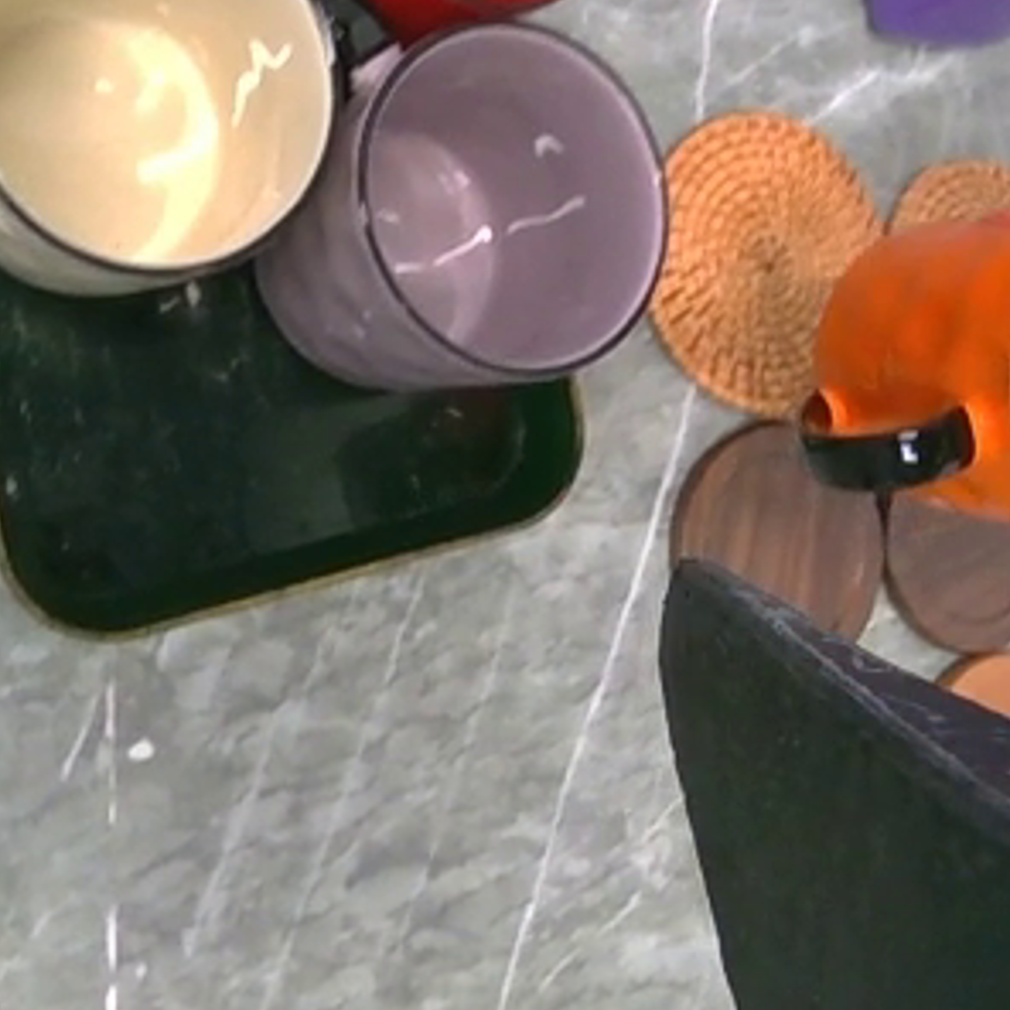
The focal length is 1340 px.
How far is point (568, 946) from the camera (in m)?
0.43
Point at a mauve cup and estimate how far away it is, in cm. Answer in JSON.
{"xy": [475, 240], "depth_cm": 41.5}
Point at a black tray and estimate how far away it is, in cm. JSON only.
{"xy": [172, 465], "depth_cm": 38.3}
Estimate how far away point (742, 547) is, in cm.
45.5
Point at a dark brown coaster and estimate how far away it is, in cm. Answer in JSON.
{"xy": [800, 540], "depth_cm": 46.4}
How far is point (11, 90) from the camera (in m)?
0.34
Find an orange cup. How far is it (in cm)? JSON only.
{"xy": [998, 359], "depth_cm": 31.8}
